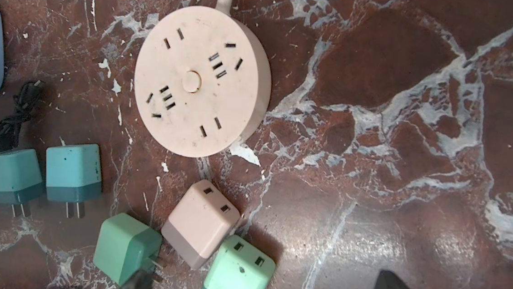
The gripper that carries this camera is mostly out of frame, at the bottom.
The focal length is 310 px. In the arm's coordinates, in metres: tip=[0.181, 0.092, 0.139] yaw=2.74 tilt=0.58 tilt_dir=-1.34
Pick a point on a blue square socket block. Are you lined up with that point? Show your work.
Blue square socket block: pixel (72, 162)
Spot straight below the gripper: (323, 182)
Gap right in the image ≈ -0.207 m
Gap up in the image ≈ 0.007 m
Image right, in the arm's axes = (cos(yaw), sin(yaw)) = (cos(2.74), sin(2.74)) = (-0.920, 0.391)
Image up, in the arm's axes = (-sin(yaw), cos(yaw)) = (-0.391, -0.920)
Move = gap right × image right + gap up × image up = -0.207 × (-0.920, 0.391) + 0.007 × (-0.391, -0.920) = (0.188, -0.087) m
Target = tip + move = (0.181, 0.092) + (0.188, -0.087) = (0.369, 0.005) m
Distance to move = √(0.188² + (-0.087)²) = 0.207 m
Lined up (within 0.02 m)? 0.207 ≥ 0.02, so no
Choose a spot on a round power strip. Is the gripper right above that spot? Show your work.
Round power strip: pixel (202, 69)
Spot straight below the gripper: (323, 182)
Gap right in the image ≈ -0.079 m
Gap up in the image ≈ 0.075 m
Image right, in the arm's axes = (cos(yaw), sin(yaw)) = (cos(2.74), sin(2.74)) = (-0.920, 0.391)
Image up, in the arm's axes = (-sin(yaw), cos(yaw)) = (-0.391, -0.920)
Move = gap right × image right + gap up × image up = -0.079 × (-0.920, 0.391) + 0.075 × (-0.391, -0.920) = (0.043, -0.100) m
Target = tip + move = (0.181, 0.092) + (0.043, -0.100) = (0.224, -0.008) m
Distance to move = √(0.043² + (-0.100)²) = 0.109 m
Lined up (within 0.02 m)? 0.109 ≥ 0.02, so no
